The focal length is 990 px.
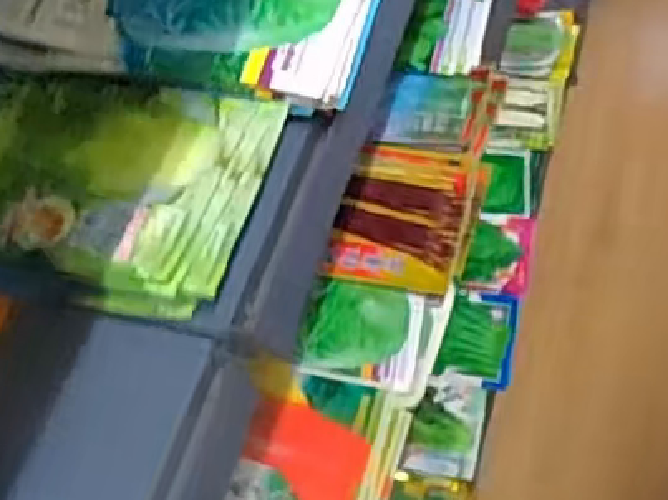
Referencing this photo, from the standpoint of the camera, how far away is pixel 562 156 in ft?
5.828

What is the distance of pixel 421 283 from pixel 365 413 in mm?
123

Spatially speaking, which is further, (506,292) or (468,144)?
(506,292)

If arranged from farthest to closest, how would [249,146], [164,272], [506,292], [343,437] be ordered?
[506,292] > [343,437] > [249,146] > [164,272]

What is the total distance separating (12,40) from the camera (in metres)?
0.529

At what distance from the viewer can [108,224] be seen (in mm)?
460

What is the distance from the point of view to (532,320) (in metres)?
1.598

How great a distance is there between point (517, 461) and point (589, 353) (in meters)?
0.214

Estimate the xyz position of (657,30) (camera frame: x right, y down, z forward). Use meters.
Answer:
(0.634, -0.430, 1.892)

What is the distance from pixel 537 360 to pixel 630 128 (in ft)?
1.766

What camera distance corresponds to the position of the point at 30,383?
507mm

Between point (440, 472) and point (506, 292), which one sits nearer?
point (440, 472)

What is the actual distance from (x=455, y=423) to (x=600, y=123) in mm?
850

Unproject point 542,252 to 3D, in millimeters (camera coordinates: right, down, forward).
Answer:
(353, 4, 1653)

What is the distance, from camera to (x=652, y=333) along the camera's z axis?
1.569m

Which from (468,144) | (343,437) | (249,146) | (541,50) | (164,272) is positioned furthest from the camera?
(541,50)

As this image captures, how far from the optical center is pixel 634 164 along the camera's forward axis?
1790 millimetres

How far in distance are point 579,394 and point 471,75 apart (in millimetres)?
729

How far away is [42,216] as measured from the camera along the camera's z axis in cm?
47.0

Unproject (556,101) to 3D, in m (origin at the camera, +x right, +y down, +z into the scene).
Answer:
(0.340, -0.227, 1.488)

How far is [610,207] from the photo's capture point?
1.736 meters

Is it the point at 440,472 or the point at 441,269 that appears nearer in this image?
the point at 441,269

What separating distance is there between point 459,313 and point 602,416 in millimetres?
379
